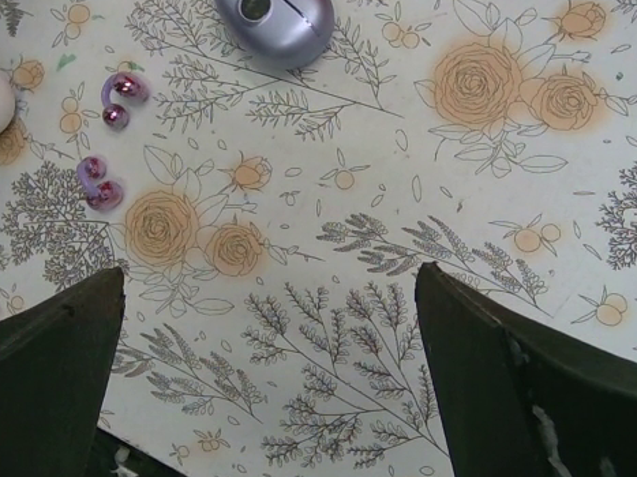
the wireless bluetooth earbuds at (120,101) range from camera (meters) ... 0.275
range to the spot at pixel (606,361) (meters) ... 0.089
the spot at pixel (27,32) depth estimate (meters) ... 0.281
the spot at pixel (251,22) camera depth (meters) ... 0.242
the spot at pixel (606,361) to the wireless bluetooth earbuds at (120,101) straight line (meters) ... 0.257
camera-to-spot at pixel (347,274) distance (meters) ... 0.264
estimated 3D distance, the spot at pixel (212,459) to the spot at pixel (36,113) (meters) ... 0.206
